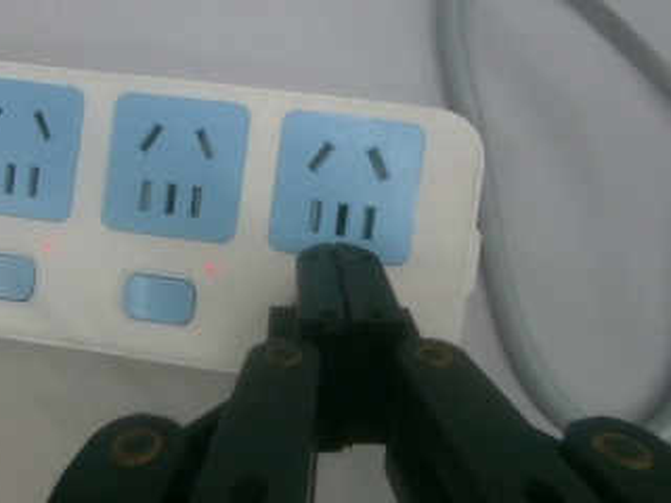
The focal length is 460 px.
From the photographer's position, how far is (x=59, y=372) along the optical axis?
13.7 centimetres

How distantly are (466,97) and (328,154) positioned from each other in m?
0.054

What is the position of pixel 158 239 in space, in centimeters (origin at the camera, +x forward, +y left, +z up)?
(10.9, 4.4, 0.3)

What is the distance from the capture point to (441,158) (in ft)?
0.365

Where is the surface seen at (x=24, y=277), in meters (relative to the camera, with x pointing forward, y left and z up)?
(0.108, 0.079, -0.007)

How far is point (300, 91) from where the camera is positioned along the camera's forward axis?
0.140 meters

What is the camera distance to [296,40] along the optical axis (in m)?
0.140

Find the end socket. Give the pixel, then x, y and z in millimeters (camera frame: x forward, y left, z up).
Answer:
[349, 183], at (110, -3, 16)

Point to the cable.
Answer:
(489, 242)

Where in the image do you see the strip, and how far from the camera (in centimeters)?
(435, 304), 11.2 centimeters

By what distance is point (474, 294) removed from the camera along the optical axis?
14.0 centimetres

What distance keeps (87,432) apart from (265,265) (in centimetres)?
8.7

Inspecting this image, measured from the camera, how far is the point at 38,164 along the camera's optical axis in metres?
0.107

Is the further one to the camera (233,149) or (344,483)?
(344,483)

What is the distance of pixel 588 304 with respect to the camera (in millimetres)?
142

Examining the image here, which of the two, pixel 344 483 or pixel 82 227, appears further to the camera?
pixel 344 483

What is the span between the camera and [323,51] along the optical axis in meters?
0.140

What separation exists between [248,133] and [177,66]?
2.01 inches

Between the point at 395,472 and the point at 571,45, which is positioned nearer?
the point at 395,472

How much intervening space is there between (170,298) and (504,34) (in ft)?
0.403
